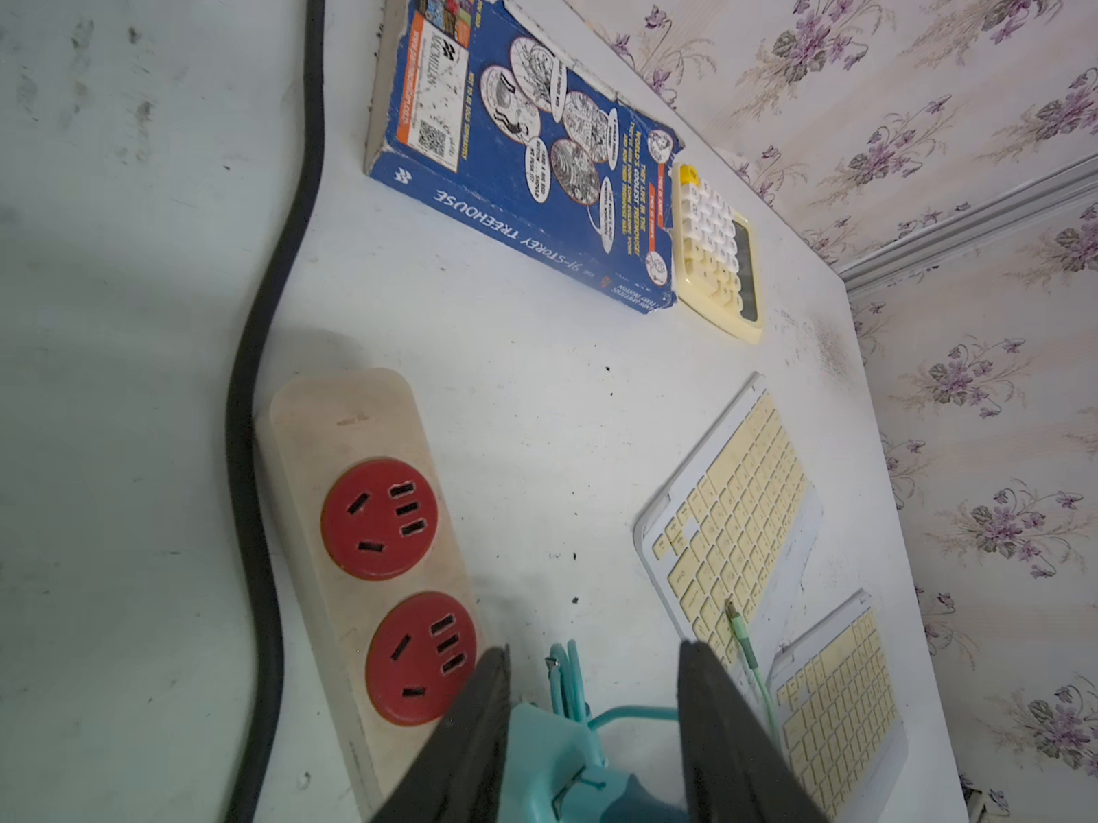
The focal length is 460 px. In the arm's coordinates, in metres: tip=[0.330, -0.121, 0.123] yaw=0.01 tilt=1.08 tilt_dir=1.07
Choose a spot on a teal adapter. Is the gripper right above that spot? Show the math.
Teal adapter: at (556, 754)
Where the gripper would land: (430, 649)
Error right in the picture ≈ 0.019 m
Error up in the picture ≈ -0.022 m
Picture right, in the arm's axes = (cos(yaw), sin(yaw)) = (cos(0.01), sin(0.01)) = (1.000, 0.010)
Picture up, in the arm's axes = (-sin(yaw), cos(yaw)) = (-0.010, 1.000)
Move = error right · picture right + error up · picture up = 0.019 · (1.000, 0.010) + (-0.022) · (-0.010, 1.000) = (0.019, -0.022) m
Target = tip + move = (0.330, -0.121) + (0.019, -0.022) = (0.349, -0.143) m
Distance to move = √(0.019² + (-0.022)²) = 0.029 m
Lined up (within 0.02 m)? 0.029 ≥ 0.02, so no
